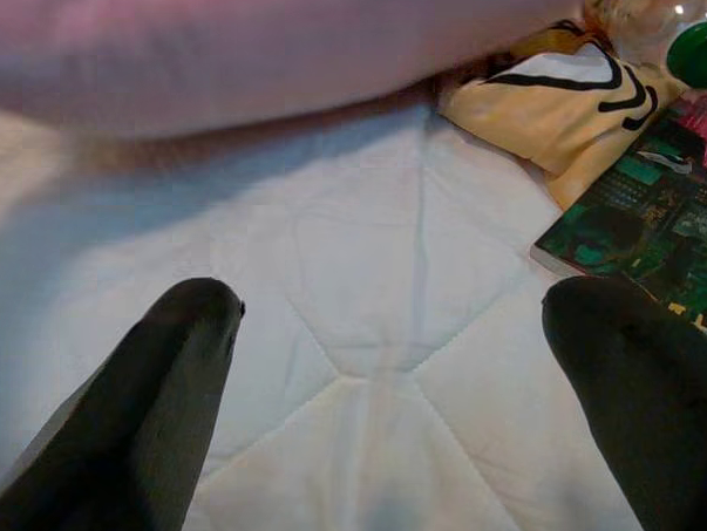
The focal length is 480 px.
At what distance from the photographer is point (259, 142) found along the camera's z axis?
0.330m

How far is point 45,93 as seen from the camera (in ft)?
0.731

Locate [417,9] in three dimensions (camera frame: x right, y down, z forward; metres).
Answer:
(0.035, -0.138, 0.254)

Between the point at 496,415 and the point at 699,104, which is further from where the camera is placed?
the point at 699,104

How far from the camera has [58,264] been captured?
0.927ft

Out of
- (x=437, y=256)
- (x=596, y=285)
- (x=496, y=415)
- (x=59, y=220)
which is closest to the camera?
(x=596, y=285)

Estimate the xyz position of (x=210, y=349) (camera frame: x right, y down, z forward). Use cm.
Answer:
(-2.6, 1.5, 8.6)

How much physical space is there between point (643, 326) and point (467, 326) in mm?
157

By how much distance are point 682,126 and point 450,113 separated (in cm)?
13.4

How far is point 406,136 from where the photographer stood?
0.319 meters

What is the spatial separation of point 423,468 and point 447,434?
1.8 cm

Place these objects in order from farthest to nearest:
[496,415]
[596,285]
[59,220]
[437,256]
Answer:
[59,220] → [437,256] → [496,415] → [596,285]

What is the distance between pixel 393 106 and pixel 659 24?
0.551 ft

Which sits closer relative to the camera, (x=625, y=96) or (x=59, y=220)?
(x=625, y=96)

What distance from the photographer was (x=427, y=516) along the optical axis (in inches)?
8.02

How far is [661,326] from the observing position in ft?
0.240

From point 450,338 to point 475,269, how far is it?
4.1 cm

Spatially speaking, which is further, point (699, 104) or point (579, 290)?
point (699, 104)

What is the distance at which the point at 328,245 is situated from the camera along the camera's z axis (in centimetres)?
26.7

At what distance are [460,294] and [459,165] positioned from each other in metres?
0.095

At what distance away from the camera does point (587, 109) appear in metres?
0.255

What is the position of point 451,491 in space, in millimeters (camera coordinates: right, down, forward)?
(42, 96, 203)

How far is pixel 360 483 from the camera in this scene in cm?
21.0
